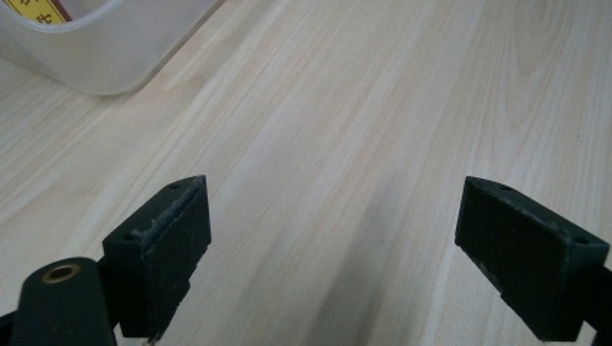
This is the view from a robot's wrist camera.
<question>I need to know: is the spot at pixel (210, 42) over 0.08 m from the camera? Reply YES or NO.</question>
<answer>YES</answer>
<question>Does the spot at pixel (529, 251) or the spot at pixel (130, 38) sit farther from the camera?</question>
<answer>spot at pixel (130, 38)</answer>
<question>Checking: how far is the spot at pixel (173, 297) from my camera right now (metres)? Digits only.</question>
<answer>0.074</answer>
